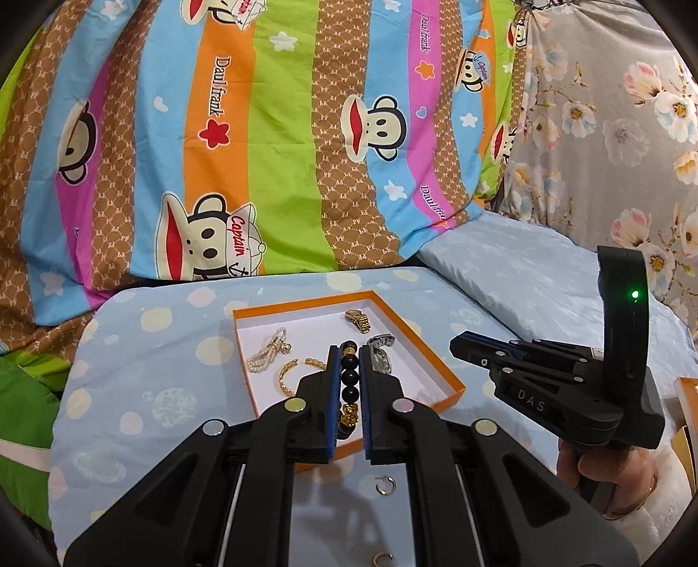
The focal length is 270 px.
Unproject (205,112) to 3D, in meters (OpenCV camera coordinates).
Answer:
(-0.280, -0.335, 0.392)

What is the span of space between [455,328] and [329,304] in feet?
0.65

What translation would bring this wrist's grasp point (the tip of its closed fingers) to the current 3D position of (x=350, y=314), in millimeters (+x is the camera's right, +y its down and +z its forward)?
(3, 9, 243)

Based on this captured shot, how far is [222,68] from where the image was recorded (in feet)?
1.25

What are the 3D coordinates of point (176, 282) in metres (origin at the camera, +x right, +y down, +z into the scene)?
(-0.316, -0.001, 0.420)

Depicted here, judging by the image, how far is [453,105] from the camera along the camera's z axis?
734 millimetres

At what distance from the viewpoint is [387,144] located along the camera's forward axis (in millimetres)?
621

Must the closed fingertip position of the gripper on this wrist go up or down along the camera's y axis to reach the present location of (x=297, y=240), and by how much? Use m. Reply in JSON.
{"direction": "up", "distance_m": 0.119}

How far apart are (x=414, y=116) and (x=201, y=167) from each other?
1.852 feet

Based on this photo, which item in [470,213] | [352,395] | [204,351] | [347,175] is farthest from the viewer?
[470,213]

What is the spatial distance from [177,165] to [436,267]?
1.808 feet

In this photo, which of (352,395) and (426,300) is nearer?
(352,395)

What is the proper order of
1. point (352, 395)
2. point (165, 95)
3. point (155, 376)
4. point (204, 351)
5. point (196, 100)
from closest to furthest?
1. point (352, 395)
2. point (155, 376)
3. point (204, 351)
4. point (165, 95)
5. point (196, 100)

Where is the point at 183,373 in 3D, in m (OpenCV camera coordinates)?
(-0.184, 0.100, 0.247)

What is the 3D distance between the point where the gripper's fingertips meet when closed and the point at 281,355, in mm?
195

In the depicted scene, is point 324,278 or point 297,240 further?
point 297,240

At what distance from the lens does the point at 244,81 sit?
0.42 meters

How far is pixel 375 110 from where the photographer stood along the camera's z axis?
0.59 metres

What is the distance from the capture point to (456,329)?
0.39 metres

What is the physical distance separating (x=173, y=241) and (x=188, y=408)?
317mm

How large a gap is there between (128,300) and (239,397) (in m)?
0.27

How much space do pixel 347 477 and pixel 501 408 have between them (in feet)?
0.66

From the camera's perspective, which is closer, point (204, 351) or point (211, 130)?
point (204, 351)

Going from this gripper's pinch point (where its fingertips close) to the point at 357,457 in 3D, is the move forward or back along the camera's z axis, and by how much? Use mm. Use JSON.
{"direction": "forward", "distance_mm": 75}

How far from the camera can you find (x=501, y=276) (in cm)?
50.7

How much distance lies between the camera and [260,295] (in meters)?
0.39

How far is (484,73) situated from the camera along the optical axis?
26.85 inches
